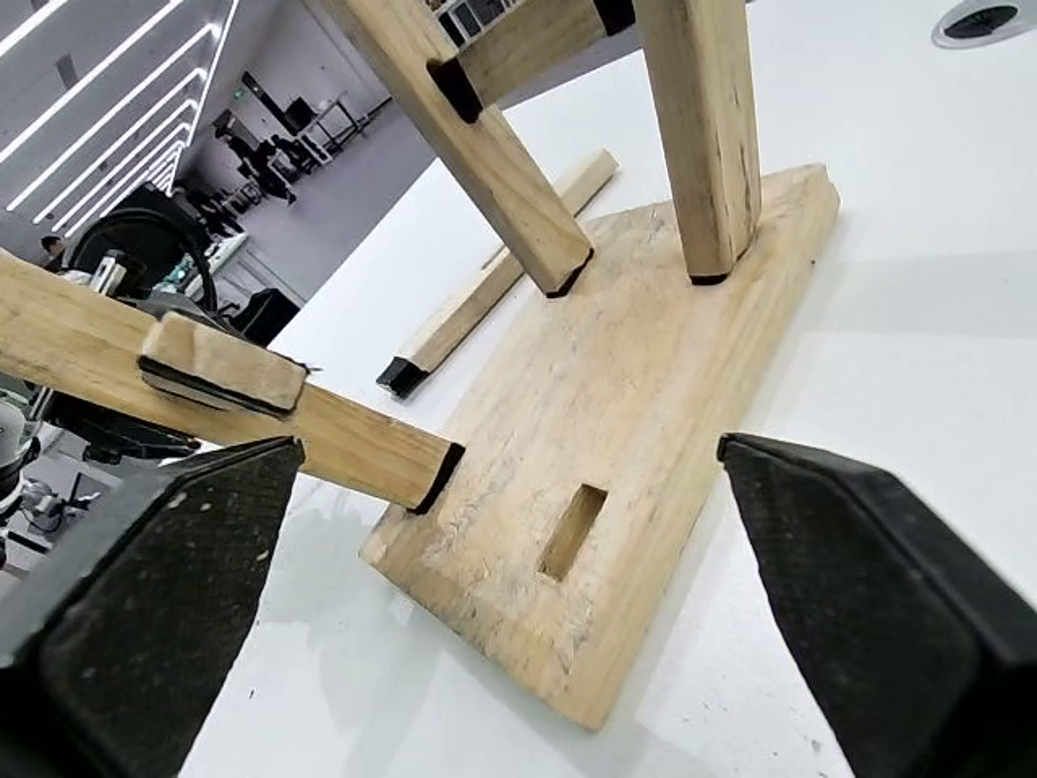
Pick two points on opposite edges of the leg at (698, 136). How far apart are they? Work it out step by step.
Physical size ≈ 3.3 cm
Edge pixels: (662, 143), (753, 127)
Apparent size = sqrt((753 - 662)^2 + (143 - 127)^2) = 92 px
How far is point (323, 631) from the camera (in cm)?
26.1
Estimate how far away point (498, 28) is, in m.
0.19
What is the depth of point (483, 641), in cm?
16.4
